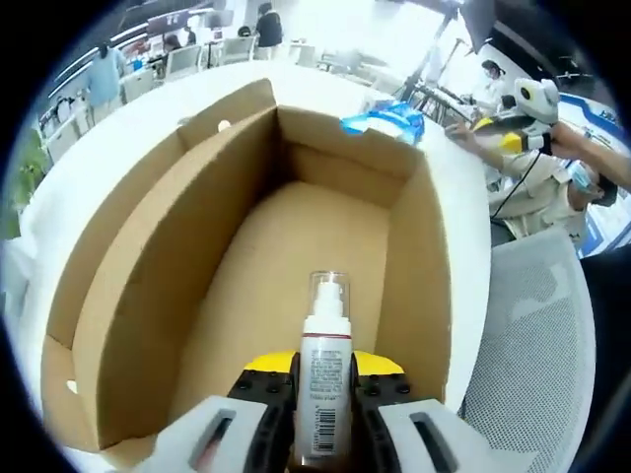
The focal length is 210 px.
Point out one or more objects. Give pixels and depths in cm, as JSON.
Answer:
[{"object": "open brown cardboard box", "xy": [148, 287], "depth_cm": 7.8}, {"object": "white spray bottle", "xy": [323, 393], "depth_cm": 8.5}]

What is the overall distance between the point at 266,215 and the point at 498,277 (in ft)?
1.135

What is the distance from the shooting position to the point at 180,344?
0.117 metres

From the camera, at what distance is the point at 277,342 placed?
0.146 meters

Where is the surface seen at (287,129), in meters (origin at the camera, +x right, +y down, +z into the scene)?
(-0.037, -0.125, 0.174)

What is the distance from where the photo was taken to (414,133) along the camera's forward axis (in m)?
0.306

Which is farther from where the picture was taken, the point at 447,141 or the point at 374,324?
the point at 447,141

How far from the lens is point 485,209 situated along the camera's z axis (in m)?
0.333

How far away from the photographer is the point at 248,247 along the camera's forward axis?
0.178m

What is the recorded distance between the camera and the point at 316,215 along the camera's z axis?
0.211m

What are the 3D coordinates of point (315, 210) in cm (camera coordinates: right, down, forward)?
(-0.9, -4.8, 21.4)

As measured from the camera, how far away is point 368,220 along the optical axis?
0.731ft

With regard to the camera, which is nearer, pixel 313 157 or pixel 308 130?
pixel 308 130

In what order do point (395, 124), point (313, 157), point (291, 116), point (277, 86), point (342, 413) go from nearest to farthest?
point (342, 413)
point (291, 116)
point (313, 157)
point (395, 124)
point (277, 86)

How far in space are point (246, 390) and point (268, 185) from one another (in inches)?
8.10

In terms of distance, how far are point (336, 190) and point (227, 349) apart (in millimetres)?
197

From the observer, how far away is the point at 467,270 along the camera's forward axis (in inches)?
9.15

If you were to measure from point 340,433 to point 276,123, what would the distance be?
9.51 inches
